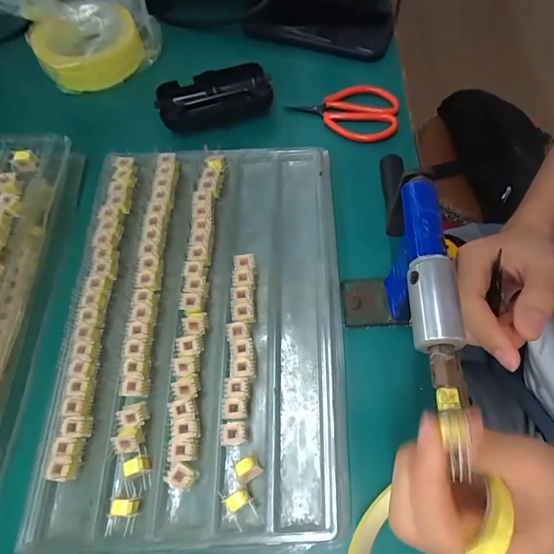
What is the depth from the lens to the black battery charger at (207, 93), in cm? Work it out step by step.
Edge pixels: (158, 109), (271, 84)
True size parallel to the image plane ~ 11.8 cm
Size in the image = sqrt((271 - 158)**2 + (109 - 84)**2) = 116 px
Focal length ~ 380 px
Depth = focal length * true size / size in the image = 380 * 11.8 / 116 = 38.7 cm
